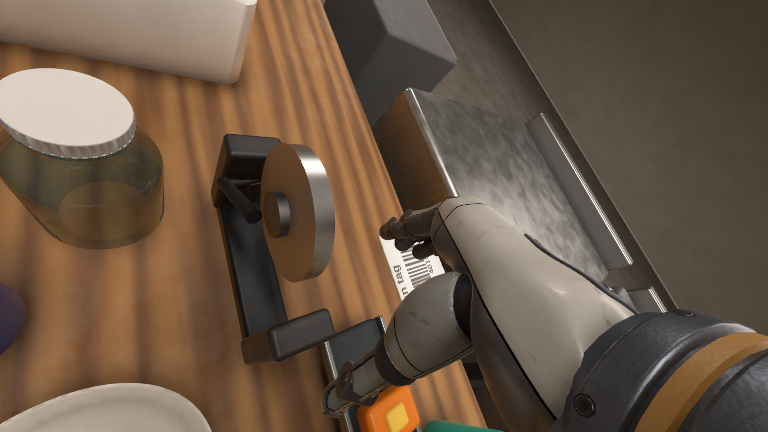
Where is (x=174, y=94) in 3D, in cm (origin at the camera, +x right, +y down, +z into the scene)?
(-31.6, -18.3, 41.1)

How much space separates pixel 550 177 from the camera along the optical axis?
102.8cm

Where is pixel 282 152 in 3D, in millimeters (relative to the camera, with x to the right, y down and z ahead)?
(-83, -52, 223)

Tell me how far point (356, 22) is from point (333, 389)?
4.936 ft

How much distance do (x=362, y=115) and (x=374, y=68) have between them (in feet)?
2.53

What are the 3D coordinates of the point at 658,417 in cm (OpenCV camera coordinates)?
(4.5, 3.3, 4.5)

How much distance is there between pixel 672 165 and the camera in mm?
4826

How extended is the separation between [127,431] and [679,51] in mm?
7467

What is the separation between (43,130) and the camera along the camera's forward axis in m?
0.18

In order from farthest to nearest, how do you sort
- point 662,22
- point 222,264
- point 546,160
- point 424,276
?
point 662,22 > point 546,160 > point 424,276 > point 222,264

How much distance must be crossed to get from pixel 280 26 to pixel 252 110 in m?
0.28

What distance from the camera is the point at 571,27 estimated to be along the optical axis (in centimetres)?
572.5

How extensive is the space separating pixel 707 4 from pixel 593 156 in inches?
104.02

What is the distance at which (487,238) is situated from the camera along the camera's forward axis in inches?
3.94

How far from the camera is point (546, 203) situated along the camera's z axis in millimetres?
894

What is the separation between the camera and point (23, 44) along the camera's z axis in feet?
1.06

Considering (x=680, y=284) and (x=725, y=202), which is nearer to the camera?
(x=725, y=202)

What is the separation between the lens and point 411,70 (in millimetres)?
1373

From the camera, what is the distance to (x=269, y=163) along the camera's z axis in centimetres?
24.9

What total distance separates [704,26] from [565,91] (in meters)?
1.99

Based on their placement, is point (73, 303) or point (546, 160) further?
point (546, 160)

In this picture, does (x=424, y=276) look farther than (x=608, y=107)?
No

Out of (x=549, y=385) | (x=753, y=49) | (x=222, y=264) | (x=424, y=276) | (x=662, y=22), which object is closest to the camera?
(x=549, y=385)
